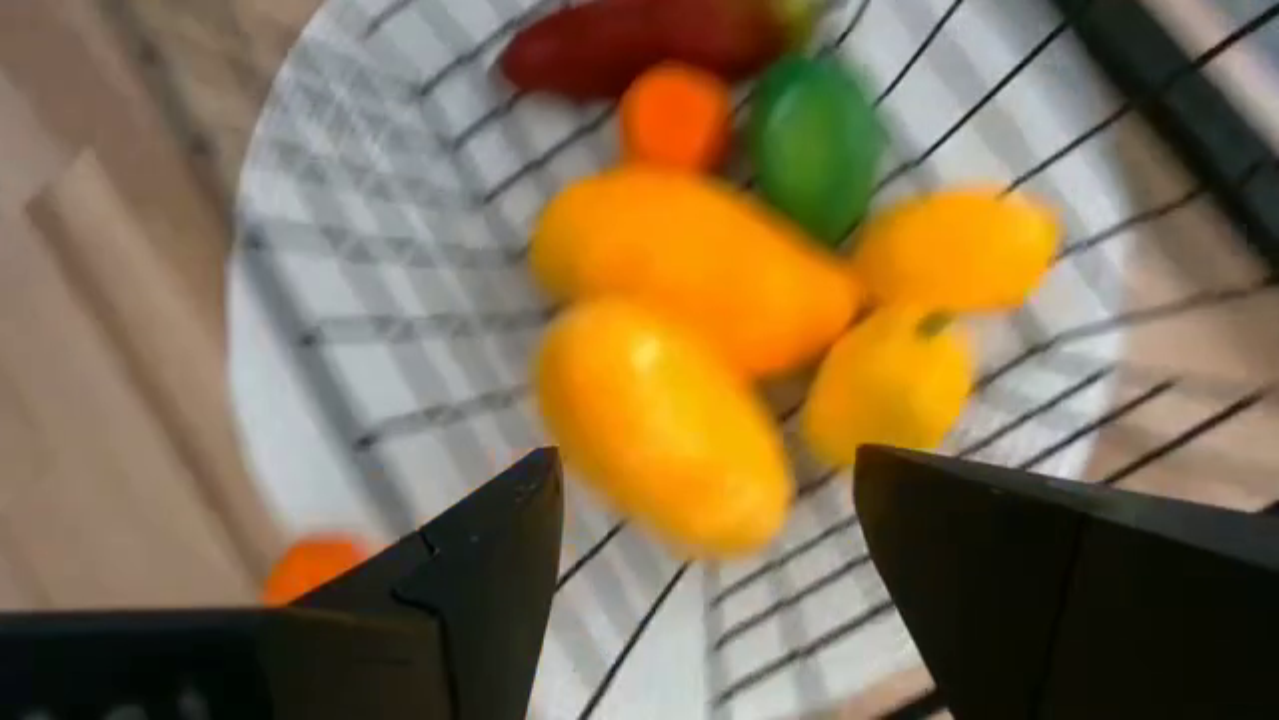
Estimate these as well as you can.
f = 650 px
Does the small green fruit fit in 20 millimetres of space side to side? -> no
Is the dark red chili nearer the camera than the lemon, or is it the reverse? -> the lemon
